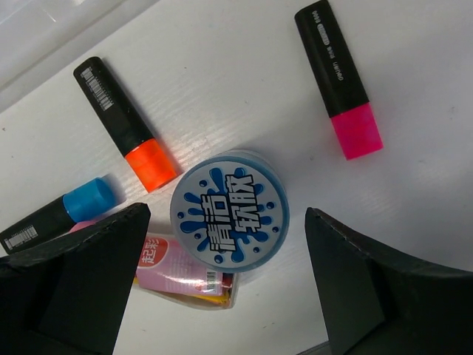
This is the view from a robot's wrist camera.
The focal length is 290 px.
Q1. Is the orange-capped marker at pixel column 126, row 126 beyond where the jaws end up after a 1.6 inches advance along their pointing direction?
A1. Yes

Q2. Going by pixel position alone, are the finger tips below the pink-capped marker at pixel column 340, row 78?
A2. Yes

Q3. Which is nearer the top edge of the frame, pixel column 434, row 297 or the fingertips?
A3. The fingertips

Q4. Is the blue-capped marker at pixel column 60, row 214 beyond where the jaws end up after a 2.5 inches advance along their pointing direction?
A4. No

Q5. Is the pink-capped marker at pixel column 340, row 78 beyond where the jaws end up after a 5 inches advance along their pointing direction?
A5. No

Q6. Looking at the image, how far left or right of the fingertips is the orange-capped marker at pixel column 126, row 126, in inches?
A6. Left: 2.9 inches

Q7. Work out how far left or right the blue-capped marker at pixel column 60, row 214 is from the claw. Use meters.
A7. Left: 0.130 meters

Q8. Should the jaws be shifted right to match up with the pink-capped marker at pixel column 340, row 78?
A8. Yes

